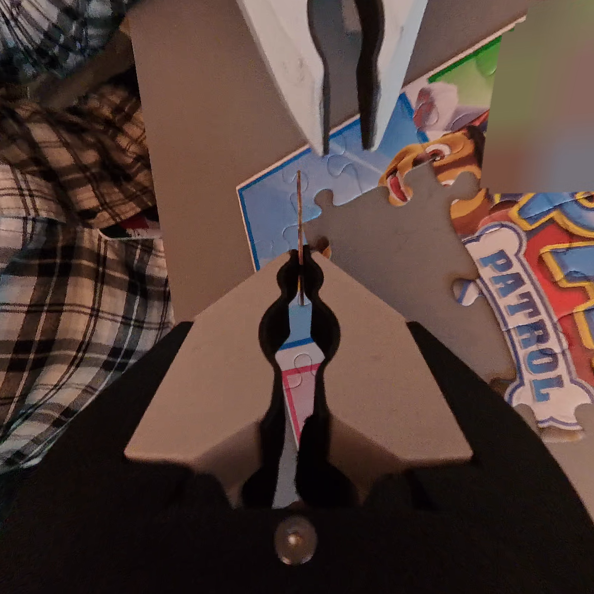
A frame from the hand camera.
Point column 154, row 445 is how far from the camera? Answer in centimetres. Return JSON. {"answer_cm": 6.6}
What depth would a depth sensor at the camera report for point column 476, row 363? Answer in centimetres. Return JSON. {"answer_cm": 14.2}
If you measured from the camera, how much farther would point column 278, row 173 be than point column 520, row 205? Answer in centimetres. Return JSON. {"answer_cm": 5.7}
Camera-to-point column 519, row 268 range? Answer in centimetres. Return JSON. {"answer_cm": 13.6}
Report the depth value at point column 363, row 450. Answer in centimetres. Return JSON. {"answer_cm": 6.8}
From the camera, how far is point column 365, row 171? Answer in centimetres. Return JSON. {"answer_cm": 17.0}
